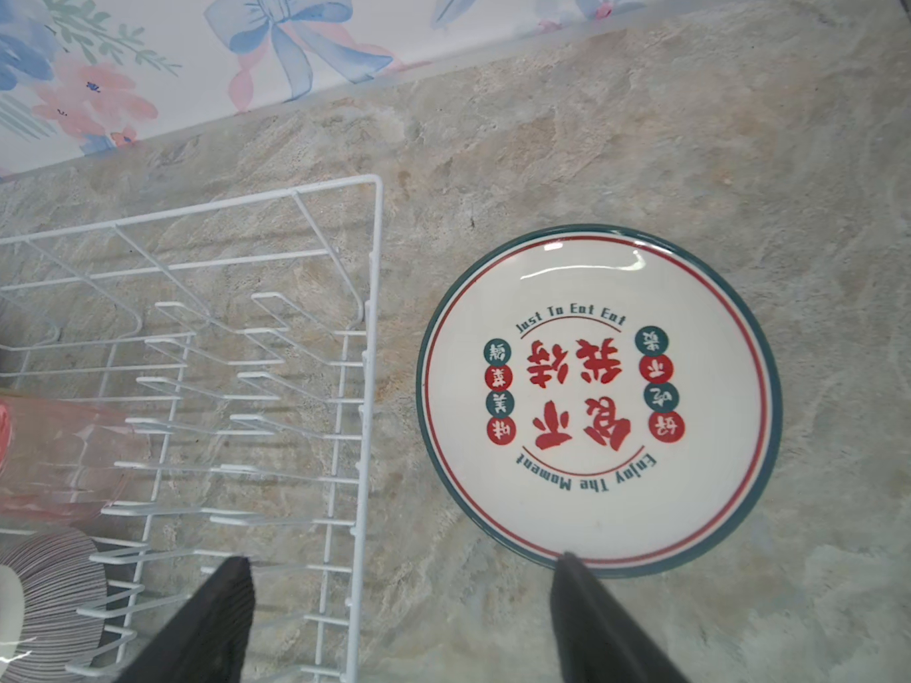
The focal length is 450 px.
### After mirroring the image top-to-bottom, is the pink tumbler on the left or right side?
left

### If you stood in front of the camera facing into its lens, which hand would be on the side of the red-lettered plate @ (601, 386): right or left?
left

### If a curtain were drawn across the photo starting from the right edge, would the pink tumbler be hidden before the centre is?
no

